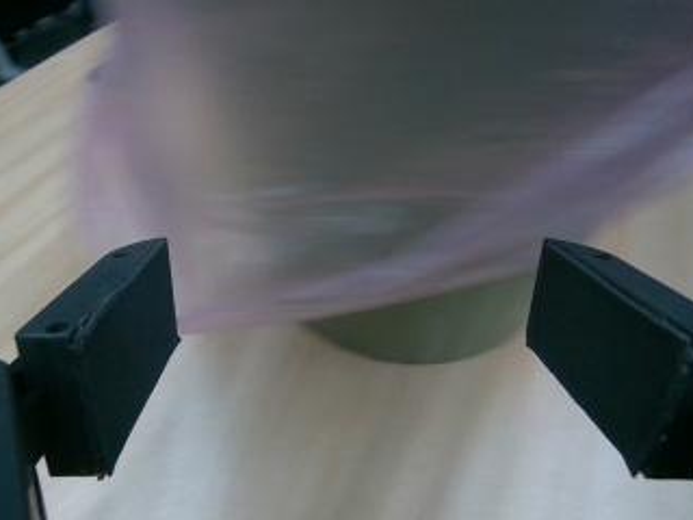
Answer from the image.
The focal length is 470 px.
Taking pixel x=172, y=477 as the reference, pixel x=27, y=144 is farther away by 16 centimeters.
